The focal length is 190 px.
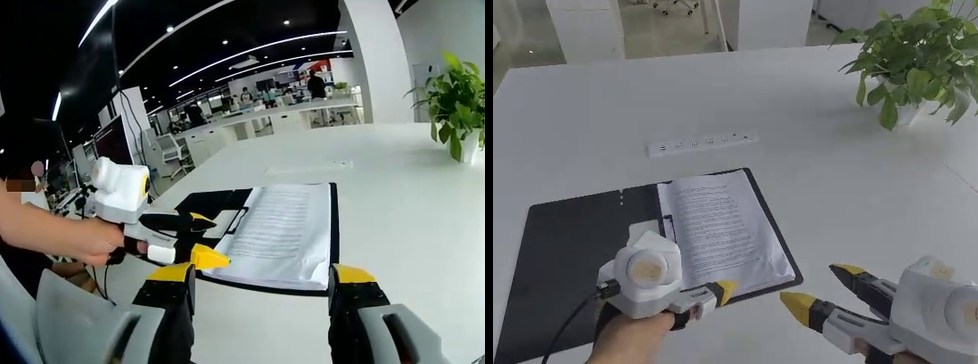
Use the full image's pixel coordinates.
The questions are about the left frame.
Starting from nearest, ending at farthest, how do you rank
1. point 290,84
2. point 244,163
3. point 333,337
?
point 333,337, point 244,163, point 290,84

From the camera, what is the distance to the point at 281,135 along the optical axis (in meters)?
1.097

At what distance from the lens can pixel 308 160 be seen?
64.5 cm

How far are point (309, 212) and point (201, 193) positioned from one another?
0.394 m

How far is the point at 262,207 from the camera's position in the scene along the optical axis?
42.8cm

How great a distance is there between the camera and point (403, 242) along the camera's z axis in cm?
21.6

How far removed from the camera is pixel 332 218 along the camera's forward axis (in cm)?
33.7

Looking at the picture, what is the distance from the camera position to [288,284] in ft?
0.771

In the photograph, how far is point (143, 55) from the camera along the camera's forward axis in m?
2.662

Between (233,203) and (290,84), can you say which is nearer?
(233,203)

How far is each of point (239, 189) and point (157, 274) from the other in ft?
1.641

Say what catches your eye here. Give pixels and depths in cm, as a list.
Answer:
- pages (290, 223): 35.7 cm

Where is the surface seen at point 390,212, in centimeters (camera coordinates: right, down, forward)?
(29.3, 6.0, 28.6)

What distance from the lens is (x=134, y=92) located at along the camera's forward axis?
395.9cm

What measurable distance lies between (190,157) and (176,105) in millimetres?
2986

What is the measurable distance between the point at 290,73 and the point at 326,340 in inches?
216.75

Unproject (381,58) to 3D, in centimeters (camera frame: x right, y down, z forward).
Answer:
(186.6, -174.1, 162.7)

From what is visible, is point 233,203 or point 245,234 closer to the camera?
point 245,234
